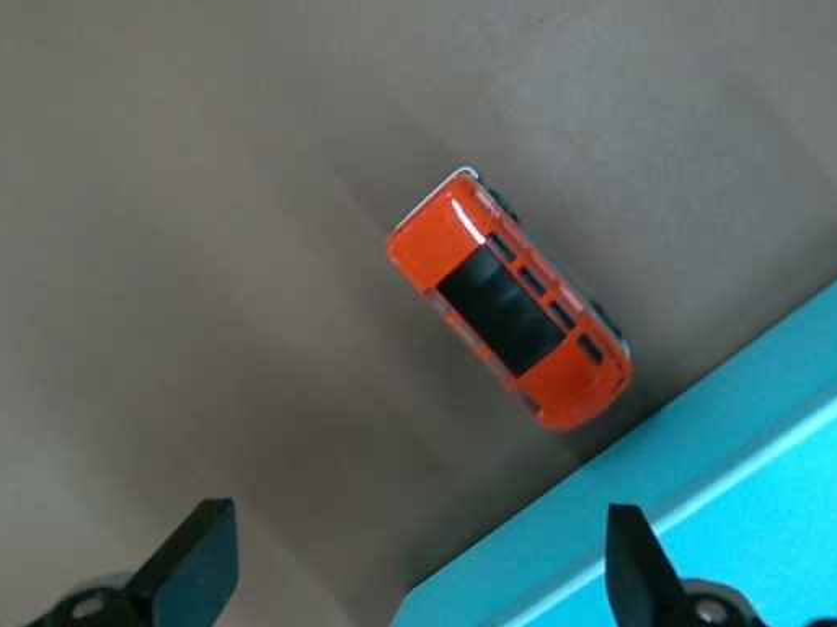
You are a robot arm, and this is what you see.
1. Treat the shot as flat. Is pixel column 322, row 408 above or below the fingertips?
above
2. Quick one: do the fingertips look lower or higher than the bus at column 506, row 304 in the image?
lower
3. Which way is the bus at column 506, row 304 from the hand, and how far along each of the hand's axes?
right by 27 mm, then up by 43 mm, then forward by 95 mm
